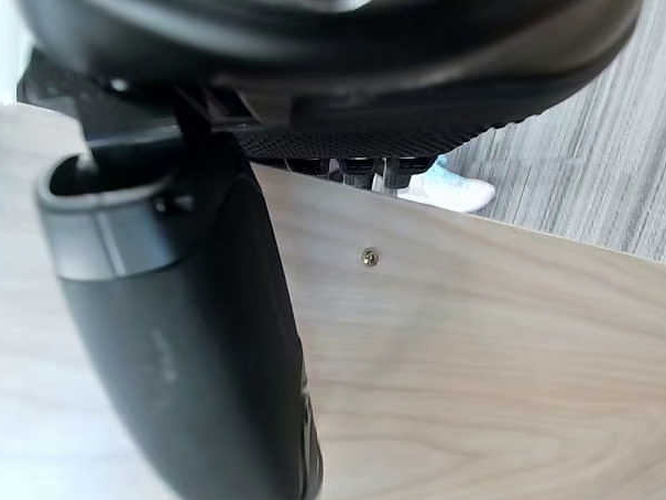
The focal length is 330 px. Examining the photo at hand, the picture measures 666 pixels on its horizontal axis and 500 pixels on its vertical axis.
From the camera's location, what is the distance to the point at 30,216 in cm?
10.0

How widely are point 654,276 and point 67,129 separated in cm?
28.0

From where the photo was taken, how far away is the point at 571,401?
17.4 centimetres

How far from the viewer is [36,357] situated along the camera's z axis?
0.346ft

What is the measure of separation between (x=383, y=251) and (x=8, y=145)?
121 millimetres

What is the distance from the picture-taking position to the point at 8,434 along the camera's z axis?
105 mm

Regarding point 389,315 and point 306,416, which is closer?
point 306,416

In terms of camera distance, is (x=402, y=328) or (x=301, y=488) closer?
(x=301, y=488)

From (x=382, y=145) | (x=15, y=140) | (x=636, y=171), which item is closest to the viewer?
(x=382, y=145)

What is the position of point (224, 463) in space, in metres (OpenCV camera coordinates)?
(-0.020, 0.039, 0.060)

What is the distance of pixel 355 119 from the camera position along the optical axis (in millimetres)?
57

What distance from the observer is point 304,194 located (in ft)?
0.39

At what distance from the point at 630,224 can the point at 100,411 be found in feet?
3.00

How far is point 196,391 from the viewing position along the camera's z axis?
0.05m

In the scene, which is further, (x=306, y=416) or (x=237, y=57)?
(x=306, y=416)

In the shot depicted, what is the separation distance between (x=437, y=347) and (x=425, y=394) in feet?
0.07

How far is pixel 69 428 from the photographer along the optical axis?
11.0 cm

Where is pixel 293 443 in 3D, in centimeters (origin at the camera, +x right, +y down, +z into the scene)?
(-0.9, 4.2, 7.1)

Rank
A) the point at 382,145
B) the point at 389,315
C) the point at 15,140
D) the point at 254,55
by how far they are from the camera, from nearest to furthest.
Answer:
the point at 254,55, the point at 382,145, the point at 15,140, the point at 389,315

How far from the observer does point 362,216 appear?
0.414 feet

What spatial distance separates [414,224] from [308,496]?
0.323ft

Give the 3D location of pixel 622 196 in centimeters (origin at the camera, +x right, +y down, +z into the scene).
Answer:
(61.5, -11.4, 68.1)

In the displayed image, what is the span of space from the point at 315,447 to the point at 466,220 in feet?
0.34
